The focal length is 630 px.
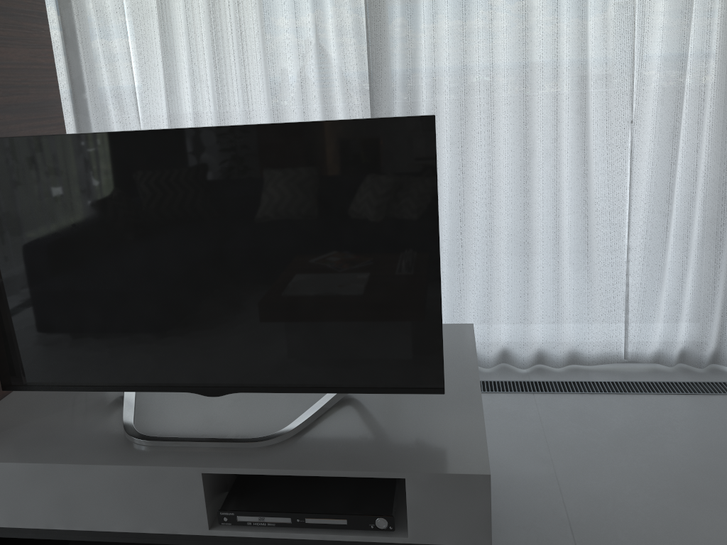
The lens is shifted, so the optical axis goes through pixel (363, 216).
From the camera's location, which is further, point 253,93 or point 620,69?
point 253,93

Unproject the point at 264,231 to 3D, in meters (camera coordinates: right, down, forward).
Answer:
(-0.25, 0.04, 1.56)

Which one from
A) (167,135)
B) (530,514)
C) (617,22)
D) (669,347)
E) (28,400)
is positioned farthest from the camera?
(669,347)

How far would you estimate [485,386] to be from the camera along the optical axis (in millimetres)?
2809

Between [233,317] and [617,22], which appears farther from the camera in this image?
[617,22]

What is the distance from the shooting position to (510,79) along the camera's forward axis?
2.70 metres

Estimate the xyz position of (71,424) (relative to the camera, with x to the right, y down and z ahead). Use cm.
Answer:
(-80, 57, 172)

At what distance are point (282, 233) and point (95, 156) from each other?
51 centimetres

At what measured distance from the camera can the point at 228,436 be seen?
1612 millimetres

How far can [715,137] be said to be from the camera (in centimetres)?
264

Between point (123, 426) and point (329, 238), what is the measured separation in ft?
2.56

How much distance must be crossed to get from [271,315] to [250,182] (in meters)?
0.35

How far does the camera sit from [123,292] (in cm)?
164

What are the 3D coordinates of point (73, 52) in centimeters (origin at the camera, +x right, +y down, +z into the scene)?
(-135, -76, 292)

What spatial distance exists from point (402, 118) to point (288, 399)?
2.86ft

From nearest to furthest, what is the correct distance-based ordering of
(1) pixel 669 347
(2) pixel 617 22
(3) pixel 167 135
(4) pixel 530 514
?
(3) pixel 167 135 < (4) pixel 530 514 < (2) pixel 617 22 < (1) pixel 669 347

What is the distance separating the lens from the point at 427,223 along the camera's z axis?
1.50 meters

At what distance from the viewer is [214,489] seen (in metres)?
1.57

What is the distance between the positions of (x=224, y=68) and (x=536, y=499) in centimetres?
214

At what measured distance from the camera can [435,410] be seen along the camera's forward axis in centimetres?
168

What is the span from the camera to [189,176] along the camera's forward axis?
5.08ft

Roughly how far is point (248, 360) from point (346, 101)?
1.48 metres
